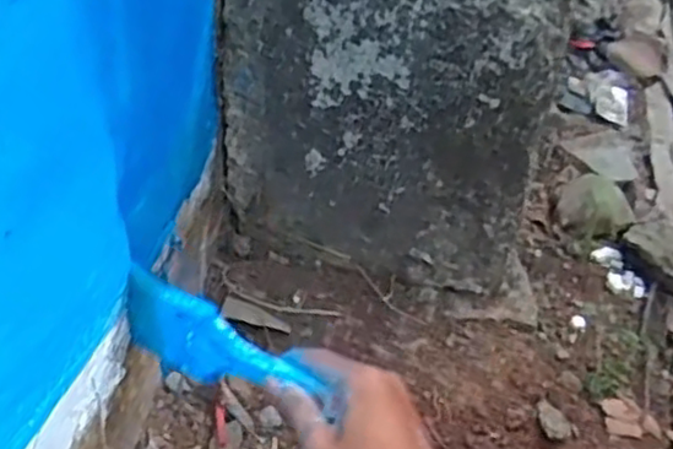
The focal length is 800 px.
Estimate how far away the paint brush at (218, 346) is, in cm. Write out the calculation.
Edge pixels: (127, 306), (341, 415)
True span parallel to the image plane ≈ 16.9 cm
Apparent span = √((341 - 127)² + (415 - 306)²) = 240 px
Distance = focal length × true span / apparent span = 800 × 16.9 / 240 = 56.3 cm
